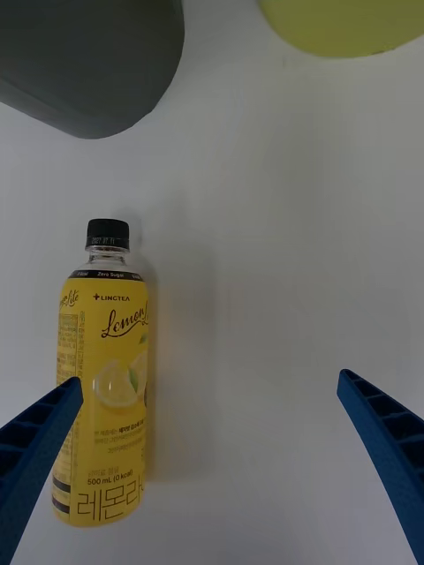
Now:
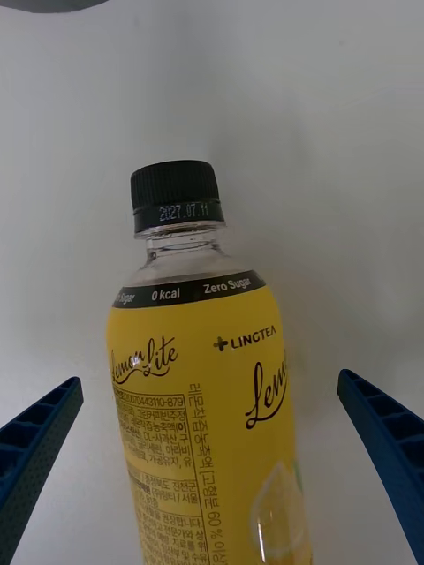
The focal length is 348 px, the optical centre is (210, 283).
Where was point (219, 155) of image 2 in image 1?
[147, 216]
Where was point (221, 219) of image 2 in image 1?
[126, 248]
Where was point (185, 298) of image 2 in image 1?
[88, 276]
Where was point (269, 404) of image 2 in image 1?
[116, 330]
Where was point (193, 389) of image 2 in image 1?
[81, 313]
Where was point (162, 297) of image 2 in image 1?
[81, 274]
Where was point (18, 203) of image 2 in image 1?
[53, 228]
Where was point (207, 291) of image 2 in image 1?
[98, 275]
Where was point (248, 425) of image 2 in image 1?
[102, 336]
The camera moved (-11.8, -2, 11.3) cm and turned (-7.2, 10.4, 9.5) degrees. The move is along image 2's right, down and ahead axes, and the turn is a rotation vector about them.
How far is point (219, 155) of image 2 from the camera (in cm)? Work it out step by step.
In image 1: (147, 216)
Lens distortion: small
Corrected for the turn = (147, 216) rotated by (7.2, -10.4, -9.5) degrees = (61, 182)
Parallax in x = 61 - 219 = -158 px
Pixels from centre = 61 - 210 = -149 px
Depth = (focal length * move right - pixels from centre * move ahead) / parallax = (348 * (-11.8) - (-149) * 11.3) / (-158) = (-4106.4 - (-1683.7)) / (-158) = -2422.7 / (-158) = 15.3 cm
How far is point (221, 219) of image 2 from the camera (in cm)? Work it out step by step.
In image 1: (126, 248)
Lens distortion: small
Corrected for the turn = (126, 248) rotated by (7.2, -10.4, -9.5) degrees = (44, 221)
Parallax in x = 44 - 221 = -177 px
Pixels from centre = 44 - 210 = -166 px
Depth = (focal length * move right - pixels from centre * move ahead) / parallax = (348 * (-11.8) - (-166) * 11.3) / (-177) = (-4106.4 - (-1875.8)) / (-177) = -2230.6 / (-177) = 12.6 cm
